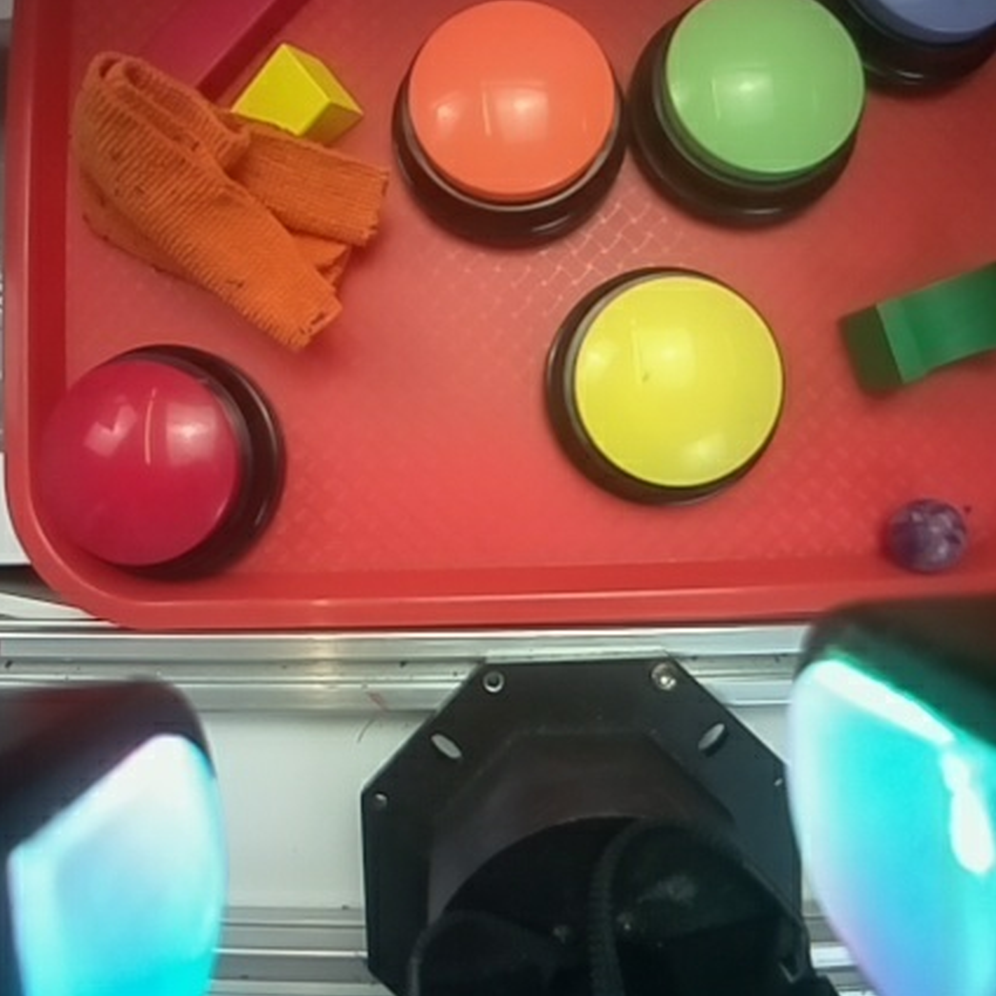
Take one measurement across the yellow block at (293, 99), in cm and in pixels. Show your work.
Real size: about 3.6 cm
Endpoints: (256, 71), (341, 134)
Size in the image = sqrt((341 - 256)^2 + (134 - 71)^2) = 106 px
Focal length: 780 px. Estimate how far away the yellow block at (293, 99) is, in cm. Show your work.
Distance = focal length * real size / size in the image = 780 * 3.6 / 106 = 26.5 cm
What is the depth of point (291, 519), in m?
0.290
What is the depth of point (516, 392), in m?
0.293
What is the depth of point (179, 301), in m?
0.290
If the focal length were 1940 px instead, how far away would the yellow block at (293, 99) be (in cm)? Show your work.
Distance = focal length * real size / size in the image = 1940 * 3.6 / 106 = 65.9 cm
